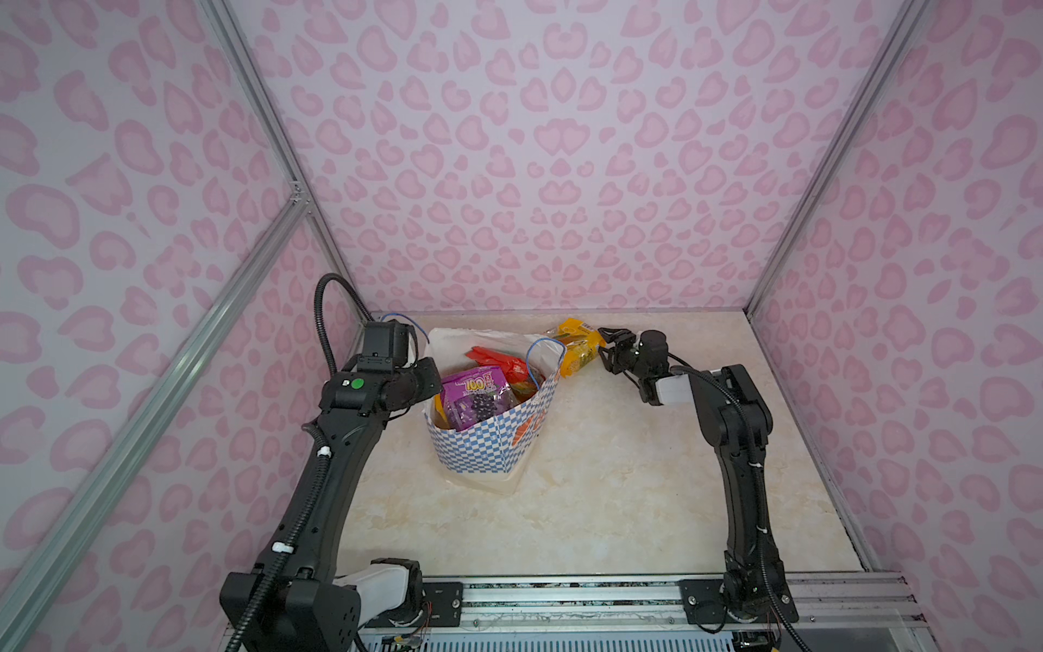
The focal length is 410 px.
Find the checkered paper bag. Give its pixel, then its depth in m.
(498, 453), 0.751 m
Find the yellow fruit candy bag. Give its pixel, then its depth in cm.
(441, 417), 82.3 cm
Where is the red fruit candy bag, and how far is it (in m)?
(516, 370), 0.862 m
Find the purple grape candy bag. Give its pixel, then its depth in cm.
(471, 397), 77.9 cm
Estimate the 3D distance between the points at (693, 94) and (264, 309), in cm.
98.6
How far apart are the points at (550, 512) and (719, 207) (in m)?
0.832
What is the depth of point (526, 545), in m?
0.817
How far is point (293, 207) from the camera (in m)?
0.892
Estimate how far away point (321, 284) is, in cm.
55.0
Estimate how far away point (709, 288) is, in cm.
122.0
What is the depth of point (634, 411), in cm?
100.1
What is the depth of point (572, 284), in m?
1.191
